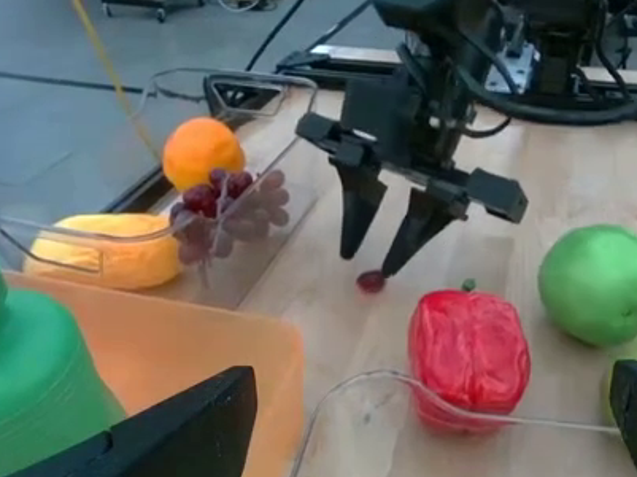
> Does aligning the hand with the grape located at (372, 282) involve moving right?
no
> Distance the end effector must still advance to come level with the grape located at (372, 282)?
about 29.0 centimeters
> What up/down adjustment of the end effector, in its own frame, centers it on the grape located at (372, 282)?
7.8 centimeters down
